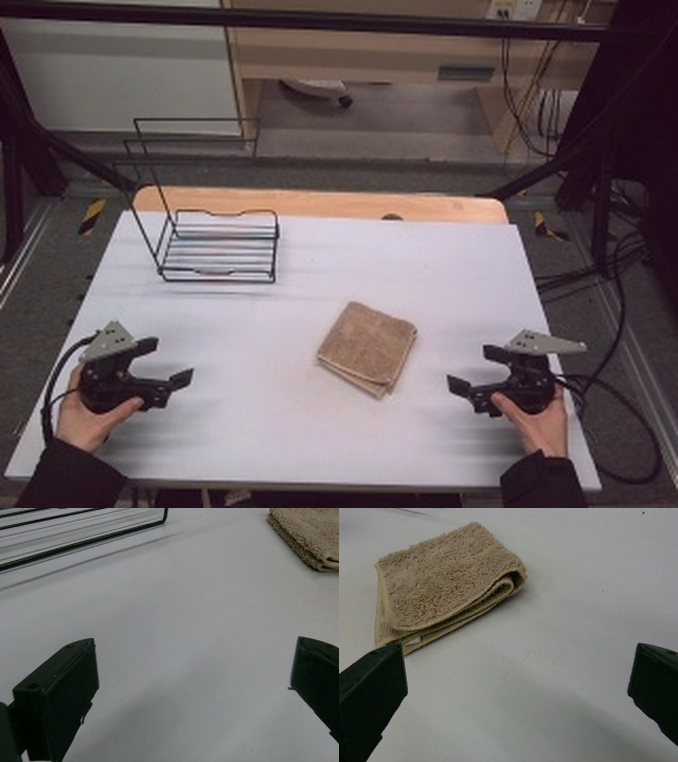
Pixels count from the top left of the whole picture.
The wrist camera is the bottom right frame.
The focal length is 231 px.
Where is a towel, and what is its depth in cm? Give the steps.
Pixel: (446, 582)
Opposite edges: (375, 616), (505, 548)
Span in the image = sqrt((505 - 375)^2 + (616 - 548)^2) = 147 px
True span ≈ 13.3 cm
Distance from the camera = focal length * true span / span in the image = 231 * 13.3 / 147 = 20.9 cm
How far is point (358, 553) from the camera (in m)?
0.33
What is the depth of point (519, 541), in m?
0.25
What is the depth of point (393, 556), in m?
0.26
